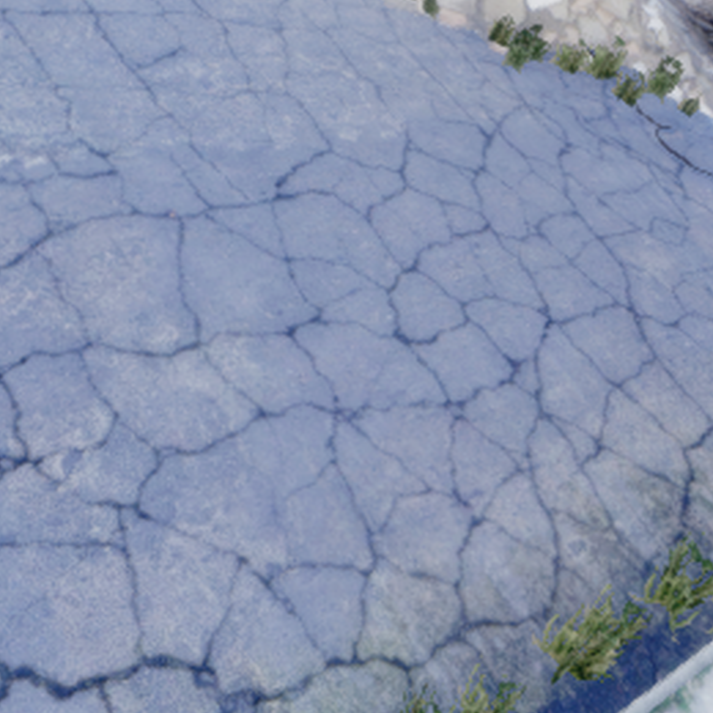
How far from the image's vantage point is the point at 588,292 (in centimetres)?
685

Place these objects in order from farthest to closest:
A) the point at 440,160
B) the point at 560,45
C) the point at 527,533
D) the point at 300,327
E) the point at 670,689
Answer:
the point at 560,45
the point at 440,160
the point at 300,327
the point at 527,533
the point at 670,689

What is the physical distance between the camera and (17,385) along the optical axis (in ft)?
16.3

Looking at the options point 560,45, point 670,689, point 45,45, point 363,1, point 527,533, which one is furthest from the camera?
point 560,45

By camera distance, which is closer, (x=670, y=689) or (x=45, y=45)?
(x=670, y=689)

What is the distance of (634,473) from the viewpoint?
19.1 feet

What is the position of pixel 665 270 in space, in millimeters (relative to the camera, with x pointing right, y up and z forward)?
(2708, 759, 7364)

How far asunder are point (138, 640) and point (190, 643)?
224mm

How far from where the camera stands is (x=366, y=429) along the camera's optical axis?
542 centimetres

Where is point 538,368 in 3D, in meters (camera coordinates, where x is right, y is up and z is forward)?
(1.30, -0.06, 6.16)

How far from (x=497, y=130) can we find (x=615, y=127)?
5.30 ft

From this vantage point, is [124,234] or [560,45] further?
[560,45]

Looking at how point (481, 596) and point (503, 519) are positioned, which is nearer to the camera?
point (481, 596)

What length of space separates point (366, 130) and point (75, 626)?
14.5ft

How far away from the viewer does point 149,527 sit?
4706 millimetres

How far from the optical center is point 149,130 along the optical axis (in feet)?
21.3

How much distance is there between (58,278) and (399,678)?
2.92m

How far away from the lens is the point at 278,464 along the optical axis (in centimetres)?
512

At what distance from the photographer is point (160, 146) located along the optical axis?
6.41 m

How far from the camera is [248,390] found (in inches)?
211

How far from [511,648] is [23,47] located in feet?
17.4

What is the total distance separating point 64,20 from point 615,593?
5.80m

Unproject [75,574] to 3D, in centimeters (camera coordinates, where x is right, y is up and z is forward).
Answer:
(-122, -92, 448)
